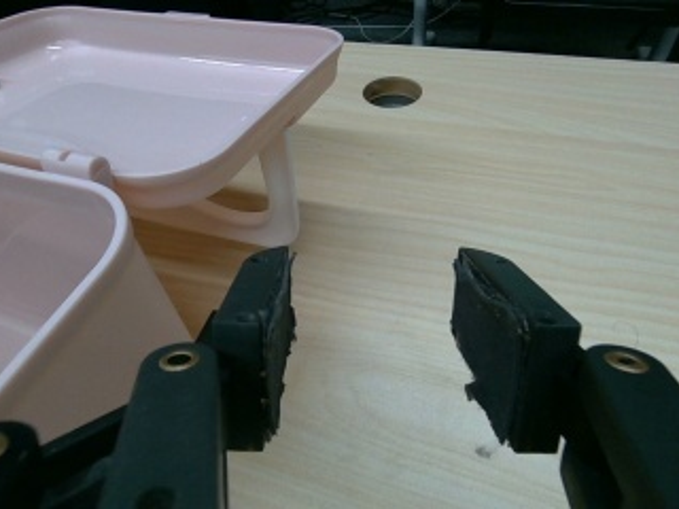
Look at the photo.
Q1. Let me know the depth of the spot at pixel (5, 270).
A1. 0.220 m

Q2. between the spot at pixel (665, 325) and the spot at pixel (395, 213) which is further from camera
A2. the spot at pixel (395, 213)

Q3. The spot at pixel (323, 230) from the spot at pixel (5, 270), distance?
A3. 0.169 m

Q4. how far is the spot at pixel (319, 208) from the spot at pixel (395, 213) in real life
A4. 0.050 m

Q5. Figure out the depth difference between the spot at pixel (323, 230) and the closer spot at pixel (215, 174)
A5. 0.112 m

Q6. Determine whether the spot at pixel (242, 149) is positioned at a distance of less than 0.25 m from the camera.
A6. yes

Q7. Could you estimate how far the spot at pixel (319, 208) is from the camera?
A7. 0.302 m

